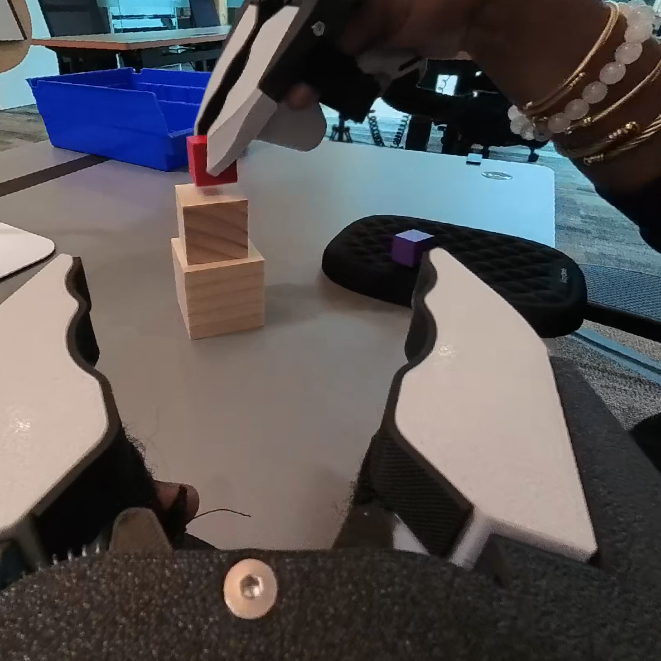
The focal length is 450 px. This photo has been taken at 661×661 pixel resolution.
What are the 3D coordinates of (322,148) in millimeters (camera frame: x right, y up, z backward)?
(-19, 289, -680)

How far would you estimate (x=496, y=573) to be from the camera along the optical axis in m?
0.07

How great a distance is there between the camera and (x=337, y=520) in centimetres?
20.0

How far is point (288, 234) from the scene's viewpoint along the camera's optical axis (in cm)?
41.9

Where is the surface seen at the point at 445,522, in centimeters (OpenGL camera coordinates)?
(1.5, -2.7, -7.3)

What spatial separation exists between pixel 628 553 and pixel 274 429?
179mm

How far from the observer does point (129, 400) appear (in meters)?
0.23

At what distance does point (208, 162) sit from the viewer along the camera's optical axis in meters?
0.23

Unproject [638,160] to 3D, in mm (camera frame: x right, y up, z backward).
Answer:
(169, 100, -280)

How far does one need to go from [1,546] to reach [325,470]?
0.559 ft

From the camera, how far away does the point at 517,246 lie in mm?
383

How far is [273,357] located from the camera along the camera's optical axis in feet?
0.91

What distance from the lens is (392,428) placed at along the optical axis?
3.05 inches

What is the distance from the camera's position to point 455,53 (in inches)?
10.09

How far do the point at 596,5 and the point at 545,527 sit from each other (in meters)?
0.27
